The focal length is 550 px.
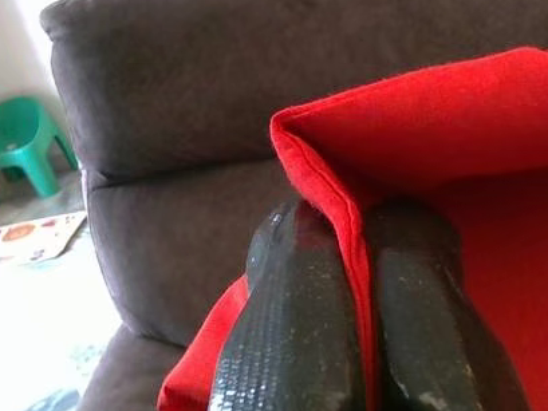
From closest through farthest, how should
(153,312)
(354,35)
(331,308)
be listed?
(331,308), (354,35), (153,312)

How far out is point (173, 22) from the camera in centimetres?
53.5

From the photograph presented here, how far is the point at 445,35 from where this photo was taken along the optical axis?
1.679ft

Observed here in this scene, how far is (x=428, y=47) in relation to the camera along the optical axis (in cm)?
51.5

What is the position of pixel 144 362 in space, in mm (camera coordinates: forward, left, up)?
(612, 142, -172)

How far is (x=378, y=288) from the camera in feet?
0.21

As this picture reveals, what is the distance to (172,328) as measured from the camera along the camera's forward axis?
609mm

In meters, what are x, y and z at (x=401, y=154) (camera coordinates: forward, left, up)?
(0.078, -0.018, 0.007)

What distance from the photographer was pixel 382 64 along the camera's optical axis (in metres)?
0.52

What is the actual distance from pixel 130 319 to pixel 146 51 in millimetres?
300

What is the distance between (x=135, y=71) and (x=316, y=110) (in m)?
0.51

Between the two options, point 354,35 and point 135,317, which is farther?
point 135,317

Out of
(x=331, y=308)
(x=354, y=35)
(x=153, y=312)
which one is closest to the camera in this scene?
(x=331, y=308)

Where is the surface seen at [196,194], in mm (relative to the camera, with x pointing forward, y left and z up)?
(583, 82, 12)

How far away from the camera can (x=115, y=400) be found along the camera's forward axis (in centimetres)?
57.1

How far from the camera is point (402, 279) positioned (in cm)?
6.3

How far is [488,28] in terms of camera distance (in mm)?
509

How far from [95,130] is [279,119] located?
54.4 cm

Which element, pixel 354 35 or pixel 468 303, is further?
pixel 354 35

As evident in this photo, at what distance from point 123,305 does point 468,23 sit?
0.47 m

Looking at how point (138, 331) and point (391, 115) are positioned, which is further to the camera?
point (138, 331)

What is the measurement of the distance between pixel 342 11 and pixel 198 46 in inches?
5.65

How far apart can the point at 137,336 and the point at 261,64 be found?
34.7 cm
